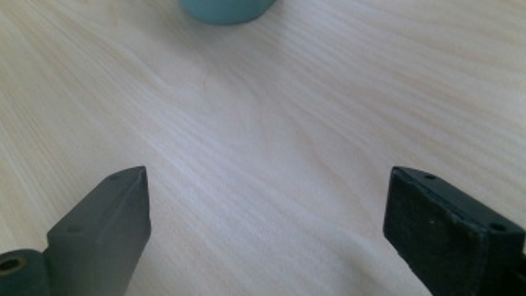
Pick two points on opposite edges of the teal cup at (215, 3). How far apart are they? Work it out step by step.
Physical size ~ 5.8 cm
Edges: (180, 3), (273, 3)
Size in pixels = 273 - 180 = 93 px
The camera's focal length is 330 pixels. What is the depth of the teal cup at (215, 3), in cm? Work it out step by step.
Distance from the camera = focal length * physical size / size in pixels = 330 * 5.8 / 93 = 20.6 cm
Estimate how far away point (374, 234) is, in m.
0.134
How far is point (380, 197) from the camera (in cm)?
14.1
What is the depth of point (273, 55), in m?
0.189
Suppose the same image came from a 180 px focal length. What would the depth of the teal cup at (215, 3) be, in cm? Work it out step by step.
Distance from the camera = focal length * physical size / size in pixels = 180 * 5.8 / 93 = 11.2 cm
